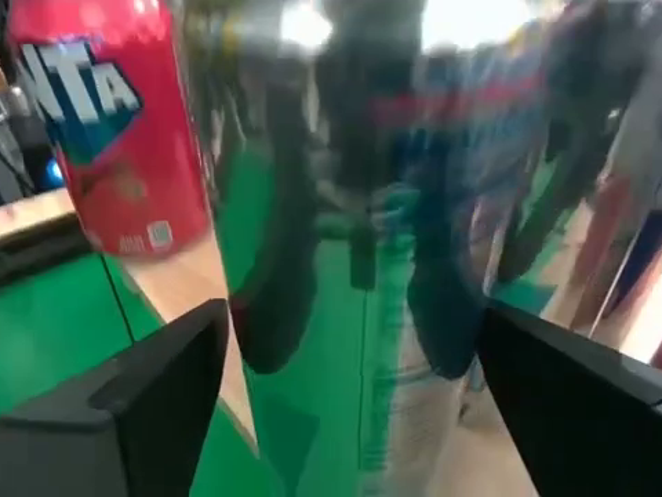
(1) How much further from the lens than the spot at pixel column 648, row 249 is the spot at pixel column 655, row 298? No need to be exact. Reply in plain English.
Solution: The difference in camera distance, the spot at pixel column 655, row 298 minus the spot at pixel column 648, row 249, is 0.06 m.
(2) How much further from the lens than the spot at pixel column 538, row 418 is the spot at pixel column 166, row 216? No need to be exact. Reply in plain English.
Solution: The difference in camera distance, the spot at pixel column 166, row 216 minus the spot at pixel column 538, row 418, is 0.13 m.
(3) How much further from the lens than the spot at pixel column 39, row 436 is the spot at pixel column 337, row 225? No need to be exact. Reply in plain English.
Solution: The difference in camera distance, the spot at pixel column 337, row 225 minus the spot at pixel column 39, row 436, is 0.02 m.
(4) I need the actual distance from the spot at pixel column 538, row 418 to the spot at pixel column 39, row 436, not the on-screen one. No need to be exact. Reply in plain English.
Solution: Taking depth into account, the spot at pixel column 538, row 418 and the spot at pixel column 39, row 436 are 0.08 m apart.
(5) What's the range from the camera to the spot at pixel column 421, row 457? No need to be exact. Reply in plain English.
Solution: By my estimate, the spot at pixel column 421, row 457 is 0.09 m from the camera.
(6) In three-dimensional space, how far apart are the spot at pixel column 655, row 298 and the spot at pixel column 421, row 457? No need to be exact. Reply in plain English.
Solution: The spot at pixel column 421, row 457 lies at a distance from the spot at pixel column 655, row 298 of about 0.17 m.
